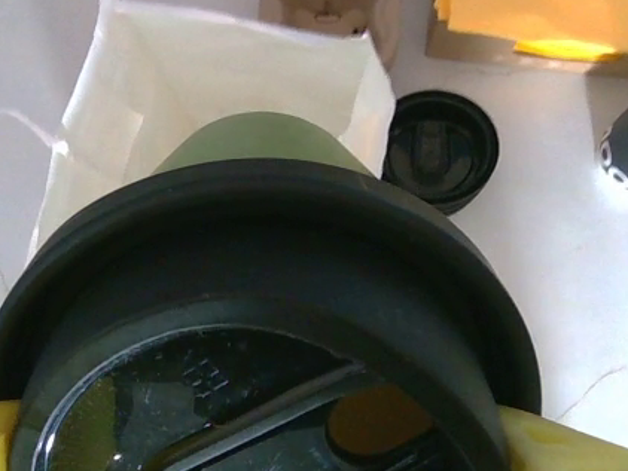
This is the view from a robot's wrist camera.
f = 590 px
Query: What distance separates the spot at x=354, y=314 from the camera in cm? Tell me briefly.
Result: Approximately 7.0 cm.
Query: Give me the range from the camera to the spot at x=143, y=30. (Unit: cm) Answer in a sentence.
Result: It's roughly 25.2 cm from the lens.
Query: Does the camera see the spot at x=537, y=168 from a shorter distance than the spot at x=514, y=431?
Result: no
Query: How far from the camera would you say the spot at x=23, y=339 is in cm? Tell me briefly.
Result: 8.4 cm from the camera.
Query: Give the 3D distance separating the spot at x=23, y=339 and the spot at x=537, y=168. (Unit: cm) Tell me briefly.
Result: Straight line: 46.7 cm.
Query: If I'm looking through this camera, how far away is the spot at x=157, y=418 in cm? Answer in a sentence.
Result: That's 7.9 cm.
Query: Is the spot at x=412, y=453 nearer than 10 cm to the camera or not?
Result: yes
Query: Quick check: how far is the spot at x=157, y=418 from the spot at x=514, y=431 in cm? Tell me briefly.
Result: Looks like 5.0 cm.
